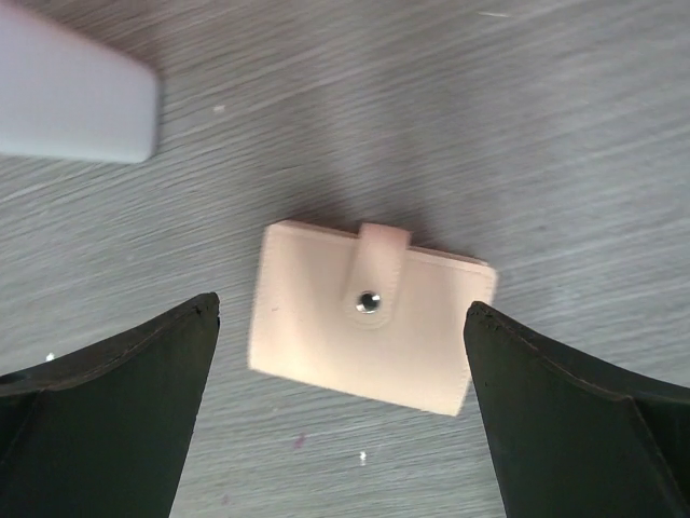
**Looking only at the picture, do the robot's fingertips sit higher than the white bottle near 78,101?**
No.

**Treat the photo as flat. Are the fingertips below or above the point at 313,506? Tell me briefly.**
In the photo, the fingertips are above the point at 313,506.

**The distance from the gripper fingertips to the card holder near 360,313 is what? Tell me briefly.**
Approximately 4.3 cm.

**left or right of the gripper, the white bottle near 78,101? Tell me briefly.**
left

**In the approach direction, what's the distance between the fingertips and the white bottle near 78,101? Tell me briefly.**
It's 5.6 cm.

